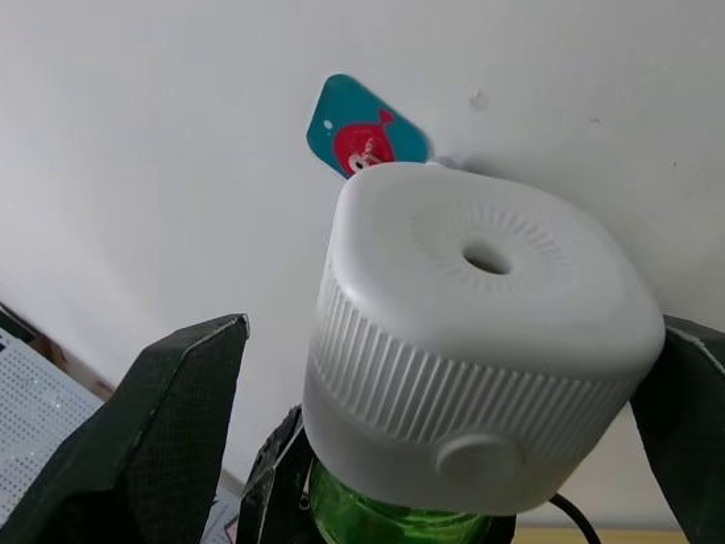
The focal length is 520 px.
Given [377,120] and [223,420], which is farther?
[377,120]

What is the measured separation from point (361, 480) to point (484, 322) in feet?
0.12

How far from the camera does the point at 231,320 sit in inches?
3.57

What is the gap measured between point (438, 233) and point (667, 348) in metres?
0.04

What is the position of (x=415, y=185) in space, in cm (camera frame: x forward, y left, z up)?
(9.9, -1.0, 1.7)

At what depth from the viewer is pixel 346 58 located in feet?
0.92

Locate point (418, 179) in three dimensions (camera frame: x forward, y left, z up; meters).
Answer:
(0.101, -0.011, 0.018)

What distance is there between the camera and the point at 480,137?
26.8 cm

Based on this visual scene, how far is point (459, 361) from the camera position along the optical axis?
6.8 cm

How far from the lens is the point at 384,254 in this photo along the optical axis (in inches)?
2.96

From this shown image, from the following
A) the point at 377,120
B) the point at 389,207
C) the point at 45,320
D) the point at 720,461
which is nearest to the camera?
the point at 720,461

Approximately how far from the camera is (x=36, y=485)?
2.37 inches

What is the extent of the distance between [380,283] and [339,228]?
0.02m

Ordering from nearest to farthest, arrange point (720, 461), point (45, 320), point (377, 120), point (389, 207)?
point (720, 461) → point (389, 207) → point (377, 120) → point (45, 320)

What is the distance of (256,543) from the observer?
15.8cm

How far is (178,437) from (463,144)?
0.785 feet

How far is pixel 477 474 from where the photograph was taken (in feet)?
0.26

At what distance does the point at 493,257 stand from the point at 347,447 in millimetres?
41

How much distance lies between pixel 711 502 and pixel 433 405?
0.136 feet

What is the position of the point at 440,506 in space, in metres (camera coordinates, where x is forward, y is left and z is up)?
(0.086, -0.013, -0.039)

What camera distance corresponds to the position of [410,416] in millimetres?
74

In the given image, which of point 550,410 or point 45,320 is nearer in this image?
point 550,410
